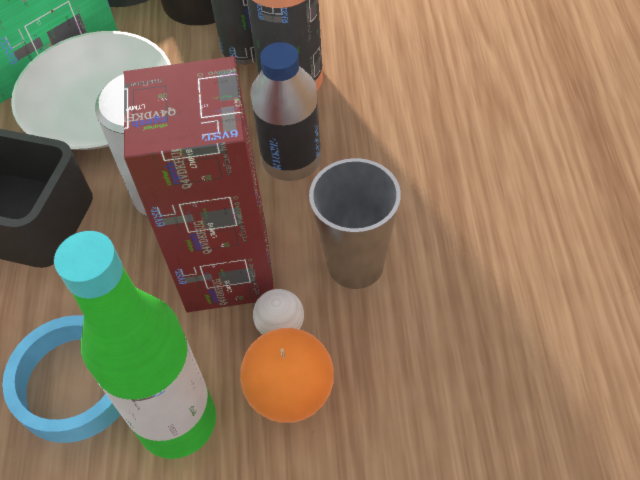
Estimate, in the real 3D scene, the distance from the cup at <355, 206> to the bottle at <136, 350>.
0.244 m.
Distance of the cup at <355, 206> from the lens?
0.622 m.
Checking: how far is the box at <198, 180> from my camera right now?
0.493 m.
